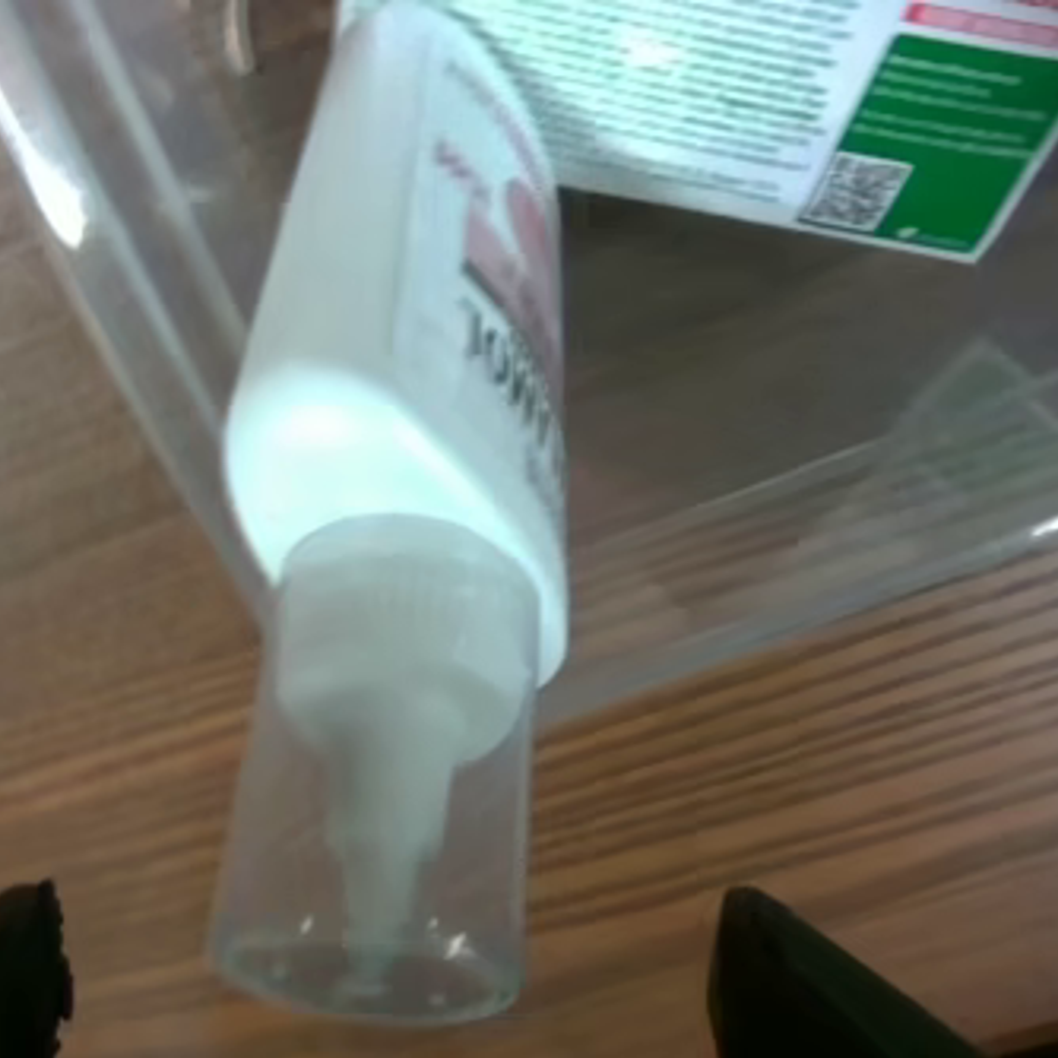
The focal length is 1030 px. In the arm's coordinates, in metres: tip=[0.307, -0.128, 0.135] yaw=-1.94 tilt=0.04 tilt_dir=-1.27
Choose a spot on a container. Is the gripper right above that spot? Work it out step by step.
Container: pixel (869, 416)
Going straight down, the gripper lands at: (385, 937)
Offset right in the picture ≈ 0.112 m
Offset up in the picture ≈ 0.007 m
Picture right, in the arm's axes = (cos(yaw), sin(yaw)) = (cos(-1.94), sin(-1.94)) = (-0.361, -0.933)
Picture up, in the arm's axes = (-sin(yaw), cos(yaw)) = (0.933, -0.361)
Move = offset right · picture right + offset up · picture up = 0.112 · (-0.361, -0.933) + 0.007 · (0.933, -0.361) = (-0.034, -0.107) m
New position = tip + move = (0.307, -0.128) + (-0.034, -0.107) = (0.273, -0.235) m
Distance to move = √((-0.034)² + (-0.107)²) = 0.112 m
Lined up (within 0.02 m)? 0.112 ≥ 0.02, so no
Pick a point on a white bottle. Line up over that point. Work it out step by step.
White bottle: pixel (397, 407)
Going straight down, the gripper lands at: (385, 937)
Offset right in the picture ≈ 0.002 m
Offset up in the picture ≈ 0.043 m
Picture right, in the arm's axes = (cos(yaw), sin(yaw)) = (cos(-1.94), sin(-1.94)) = (-0.361, -0.933)
Picture up, in the arm's axes = (-sin(yaw), cos(yaw)) = (0.933, -0.361)
Move = offset right · picture right + offset up · picture up = 0.002 · (-0.361, -0.933) + 0.043 · (0.933, -0.361) = (0.039, -0.017) m
New position = tip + move = (0.307, -0.128) + (0.039, -0.017) = (0.346, -0.145) m
Distance to move = √(0.039² + (-0.017)²) = 0.043 m
Lined up already (within 0.02 m)? 0.043 ≥ 0.02, so no
